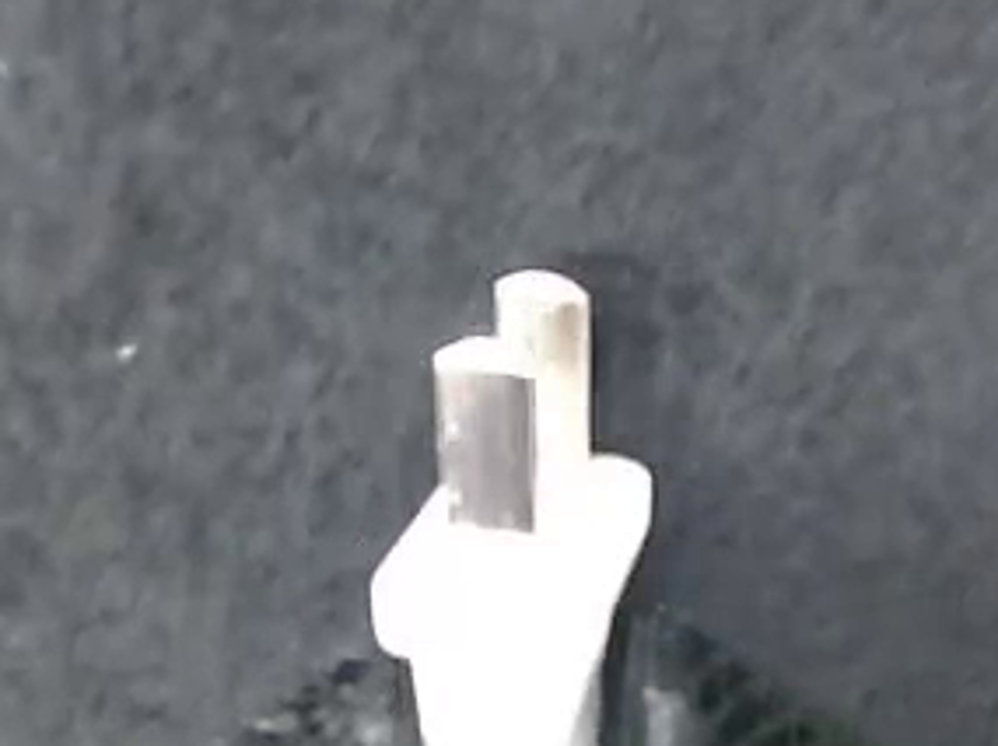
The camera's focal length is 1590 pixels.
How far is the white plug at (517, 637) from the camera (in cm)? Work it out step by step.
Actual span ≈ 1.6 cm
Endpoints: (374, 607), (600, 655)
Apparent span = sqrt((600 - 374)^2 + (655 - 607)^2) = 231 px
Depth = focal length * actual span / apparent span = 1590 * 1.6 / 231 = 11.0 cm
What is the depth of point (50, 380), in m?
0.112
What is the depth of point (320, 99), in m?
0.106
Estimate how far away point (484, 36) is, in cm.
10.5
